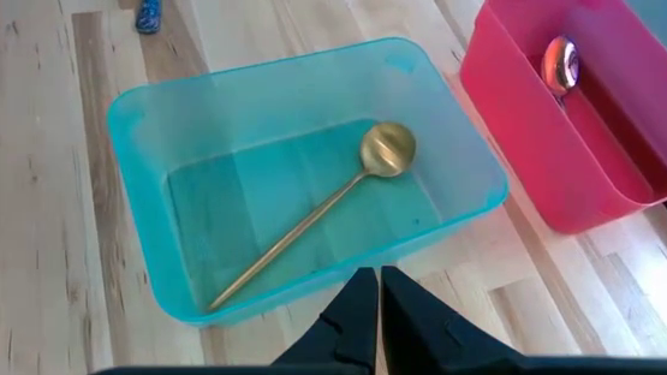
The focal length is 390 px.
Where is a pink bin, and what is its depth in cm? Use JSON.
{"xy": [626, 146], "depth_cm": 33.0}
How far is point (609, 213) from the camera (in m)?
0.240
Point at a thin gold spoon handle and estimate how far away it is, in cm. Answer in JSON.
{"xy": [325, 206], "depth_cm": 26.1}
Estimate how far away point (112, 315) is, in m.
0.214
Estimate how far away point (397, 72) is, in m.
0.262
